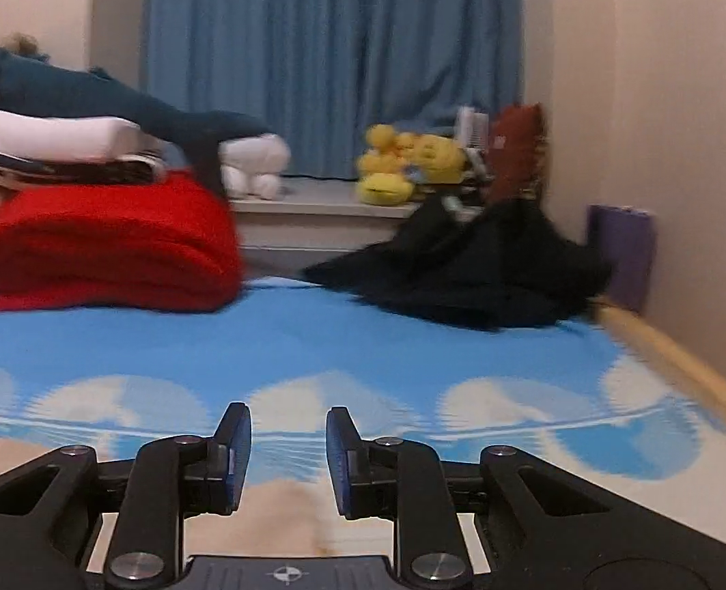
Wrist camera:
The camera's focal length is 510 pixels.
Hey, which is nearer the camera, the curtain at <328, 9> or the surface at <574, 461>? The surface at <574, 461>
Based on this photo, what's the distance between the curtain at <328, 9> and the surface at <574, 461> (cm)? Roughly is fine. 197cm
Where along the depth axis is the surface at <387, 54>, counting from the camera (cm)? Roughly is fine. 204cm
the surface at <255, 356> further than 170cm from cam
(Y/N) N
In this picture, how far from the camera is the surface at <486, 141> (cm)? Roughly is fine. 189cm
